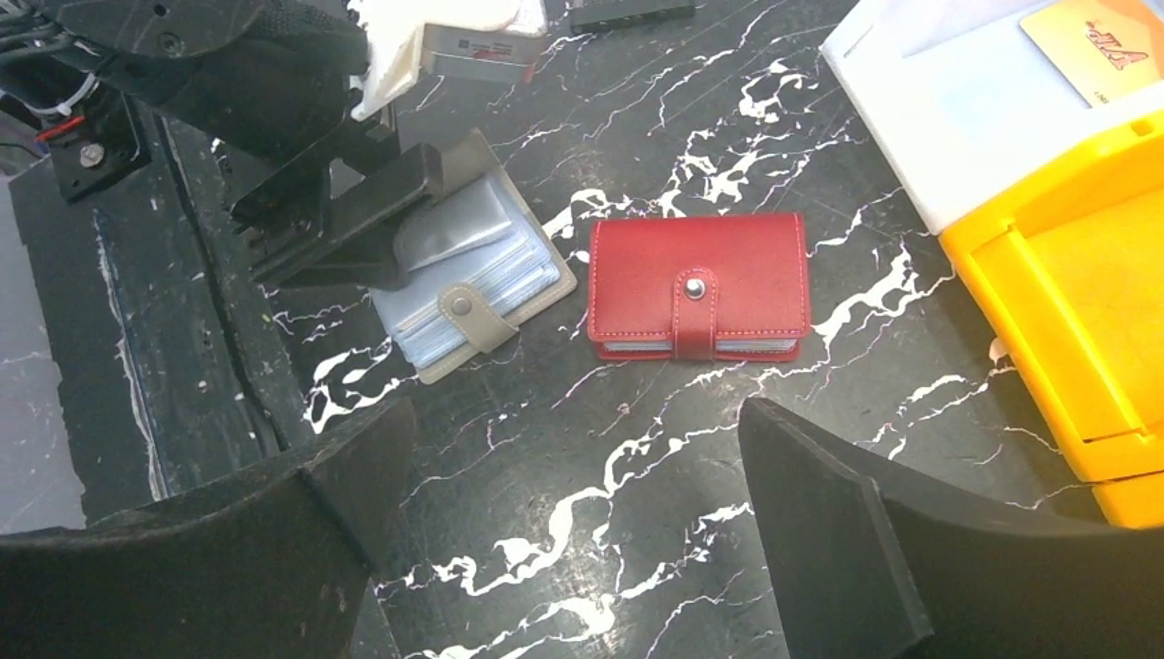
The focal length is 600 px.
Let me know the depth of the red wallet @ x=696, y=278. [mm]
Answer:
281 millimeters
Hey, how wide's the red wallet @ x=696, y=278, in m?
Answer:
0.070 meters
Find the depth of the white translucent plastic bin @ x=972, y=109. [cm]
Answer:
31.5 centimeters
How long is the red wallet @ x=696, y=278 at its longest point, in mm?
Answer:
103 millimeters
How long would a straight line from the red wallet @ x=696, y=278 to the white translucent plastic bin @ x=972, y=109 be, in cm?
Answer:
18.5 centimeters
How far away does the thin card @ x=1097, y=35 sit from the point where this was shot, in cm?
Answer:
31.2 centimeters
